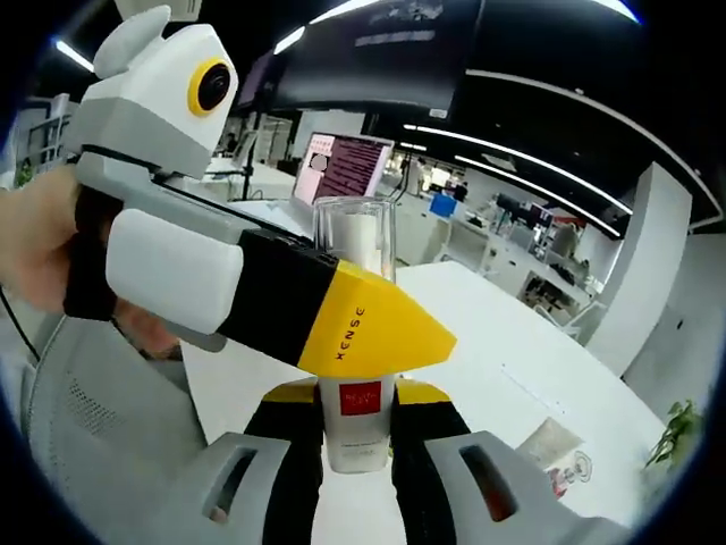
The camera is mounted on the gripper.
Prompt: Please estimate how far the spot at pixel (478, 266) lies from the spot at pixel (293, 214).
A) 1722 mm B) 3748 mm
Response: A

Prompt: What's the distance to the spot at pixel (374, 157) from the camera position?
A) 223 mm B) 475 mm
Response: B

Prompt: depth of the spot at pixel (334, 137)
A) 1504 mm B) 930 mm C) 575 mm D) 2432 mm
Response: C

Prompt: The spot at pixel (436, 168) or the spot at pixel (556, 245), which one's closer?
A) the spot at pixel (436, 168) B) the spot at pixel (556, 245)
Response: B

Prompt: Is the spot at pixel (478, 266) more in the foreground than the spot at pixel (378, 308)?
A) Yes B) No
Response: B

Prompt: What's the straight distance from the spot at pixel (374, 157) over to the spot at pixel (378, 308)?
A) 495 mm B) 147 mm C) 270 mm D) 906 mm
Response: A

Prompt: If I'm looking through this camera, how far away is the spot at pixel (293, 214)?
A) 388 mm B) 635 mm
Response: B

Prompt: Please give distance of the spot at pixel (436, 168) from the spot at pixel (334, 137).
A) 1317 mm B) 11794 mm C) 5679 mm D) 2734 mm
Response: C

